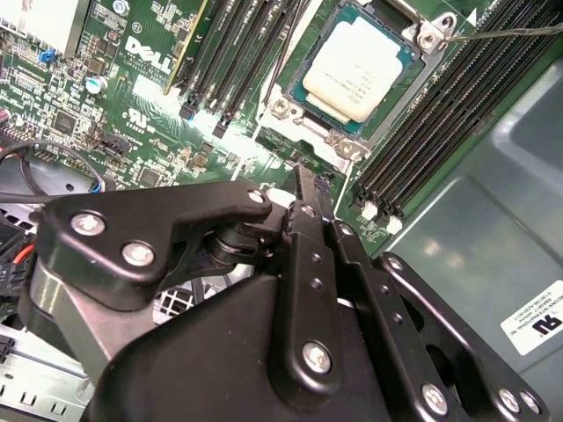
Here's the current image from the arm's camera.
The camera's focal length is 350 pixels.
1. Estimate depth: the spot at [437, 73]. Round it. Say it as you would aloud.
Nineteen centimetres.
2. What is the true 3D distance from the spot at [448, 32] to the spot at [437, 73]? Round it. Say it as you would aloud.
Two centimetres.
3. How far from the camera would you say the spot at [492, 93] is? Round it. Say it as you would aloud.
Twenty centimetres.
